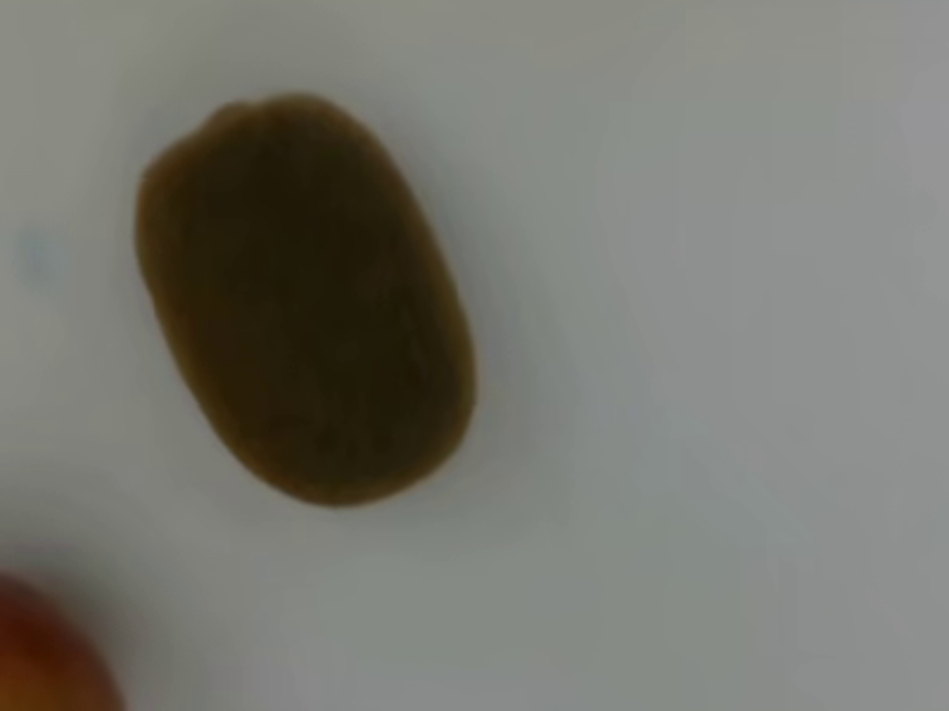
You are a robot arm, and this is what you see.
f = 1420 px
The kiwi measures 6cm across.
